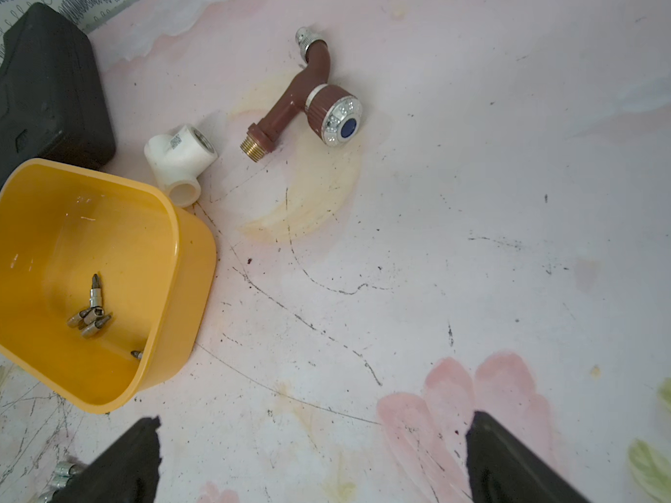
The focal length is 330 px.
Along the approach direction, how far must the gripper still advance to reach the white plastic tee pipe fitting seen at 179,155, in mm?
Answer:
approximately 228 millimetres
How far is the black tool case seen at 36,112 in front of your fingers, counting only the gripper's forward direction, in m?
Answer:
approximately 0.285 metres
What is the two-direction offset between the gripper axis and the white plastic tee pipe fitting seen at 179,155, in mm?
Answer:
118 millimetres left; 25 millimetres up
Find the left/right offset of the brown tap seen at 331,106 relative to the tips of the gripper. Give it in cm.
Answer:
1.4 centimetres right
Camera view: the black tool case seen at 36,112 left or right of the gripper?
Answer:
left
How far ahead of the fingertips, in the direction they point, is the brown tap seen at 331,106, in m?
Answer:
approximately 0.192 metres
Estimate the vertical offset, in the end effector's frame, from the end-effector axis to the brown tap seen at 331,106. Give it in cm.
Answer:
6.5 centimetres up
